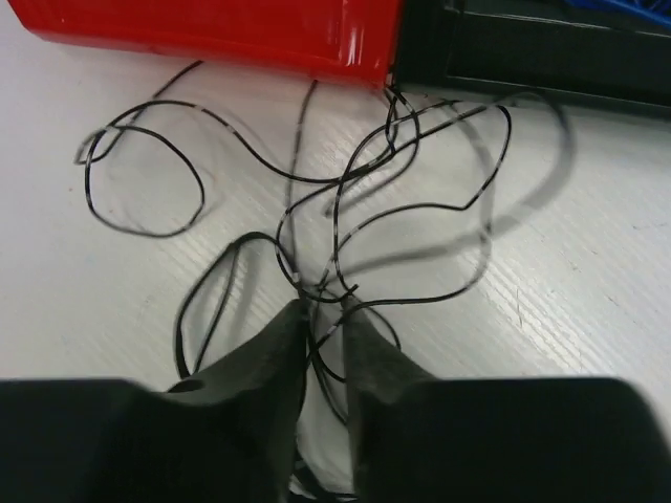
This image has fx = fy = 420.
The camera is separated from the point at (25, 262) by 16.8 centimeters.
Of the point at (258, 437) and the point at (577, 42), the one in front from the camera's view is the point at (258, 437).
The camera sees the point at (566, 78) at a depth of 11.7 centimeters.
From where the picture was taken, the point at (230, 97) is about 15.9 centimeters away.
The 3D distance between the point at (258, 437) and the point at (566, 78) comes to 12.3 centimeters.
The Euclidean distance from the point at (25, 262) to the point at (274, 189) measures 10.8 centimeters.
